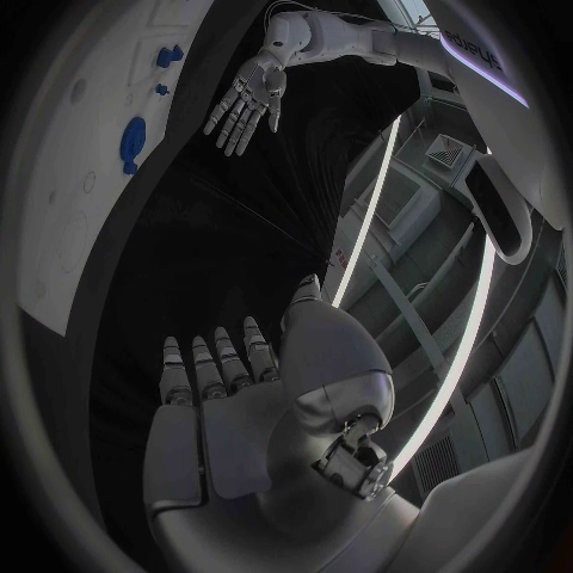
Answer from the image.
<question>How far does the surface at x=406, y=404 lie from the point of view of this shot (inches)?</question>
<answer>It's 69.9 inches away.</answer>
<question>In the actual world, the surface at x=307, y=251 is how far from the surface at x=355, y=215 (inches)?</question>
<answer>I get 80.1 inches.</answer>
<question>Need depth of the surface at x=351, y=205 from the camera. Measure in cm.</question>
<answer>Estimated at 277.7 centimeters.</answer>
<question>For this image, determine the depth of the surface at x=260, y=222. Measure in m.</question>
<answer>Close to 0.874 meters.</answer>
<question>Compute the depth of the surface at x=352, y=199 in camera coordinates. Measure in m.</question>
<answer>The surface at x=352, y=199 sits about 2.716 meters away.</answer>
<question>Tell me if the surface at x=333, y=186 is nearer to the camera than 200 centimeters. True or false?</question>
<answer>true</answer>
